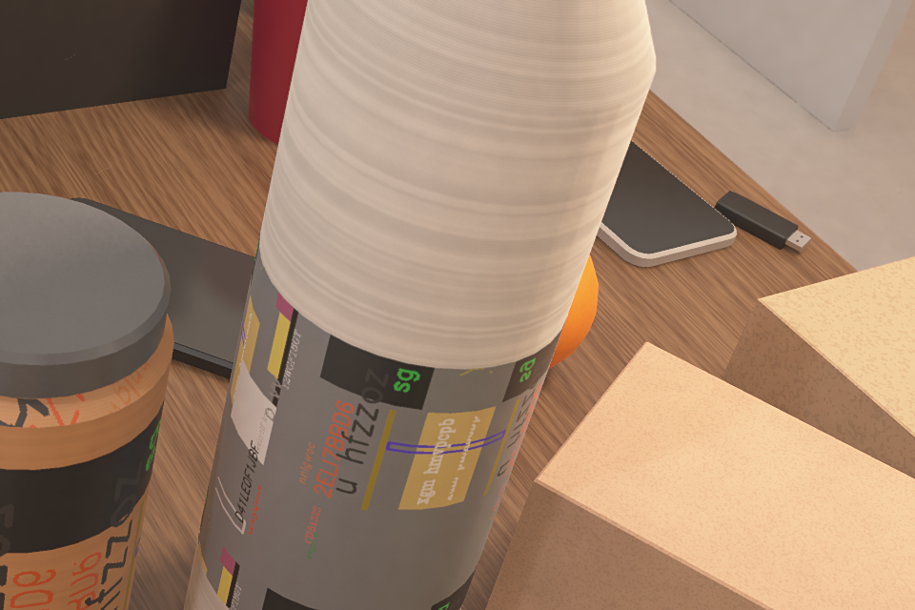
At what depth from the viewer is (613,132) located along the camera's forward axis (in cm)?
36.5

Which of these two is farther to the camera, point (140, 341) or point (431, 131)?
point (140, 341)

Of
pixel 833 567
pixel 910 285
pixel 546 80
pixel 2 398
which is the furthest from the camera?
pixel 910 285

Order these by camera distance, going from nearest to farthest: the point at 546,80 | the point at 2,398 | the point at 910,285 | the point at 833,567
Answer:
the point at 546,80 < the point at 2,398 < the point at 833,567 < the point at 910,285

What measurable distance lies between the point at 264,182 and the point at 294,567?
1.054 feet

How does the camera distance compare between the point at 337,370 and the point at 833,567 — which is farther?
the point at 833,567

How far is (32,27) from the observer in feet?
2.273

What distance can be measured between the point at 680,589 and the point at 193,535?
17.8cm

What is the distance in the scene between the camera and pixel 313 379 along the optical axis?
40.0 centimetres

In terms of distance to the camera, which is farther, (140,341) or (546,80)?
(140,341)

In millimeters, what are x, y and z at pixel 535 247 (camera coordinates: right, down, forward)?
(19, -14, 374)

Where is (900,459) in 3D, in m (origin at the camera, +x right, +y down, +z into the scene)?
(0.173, 0.061, 0.596)

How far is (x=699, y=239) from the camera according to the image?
2.508 feet

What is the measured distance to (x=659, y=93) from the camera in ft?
9.236

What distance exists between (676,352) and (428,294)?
339 millimetres

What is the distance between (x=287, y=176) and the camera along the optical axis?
1.268 ft

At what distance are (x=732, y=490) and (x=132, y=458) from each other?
0.618ft

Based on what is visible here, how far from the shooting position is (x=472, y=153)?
35.2cm

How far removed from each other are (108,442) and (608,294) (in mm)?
359

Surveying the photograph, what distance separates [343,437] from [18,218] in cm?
10.9

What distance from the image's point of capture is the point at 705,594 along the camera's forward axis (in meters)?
0.453

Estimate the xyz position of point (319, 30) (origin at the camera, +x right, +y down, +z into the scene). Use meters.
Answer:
(-0.033, -0.065, 0.362)

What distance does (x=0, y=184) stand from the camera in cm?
67.2
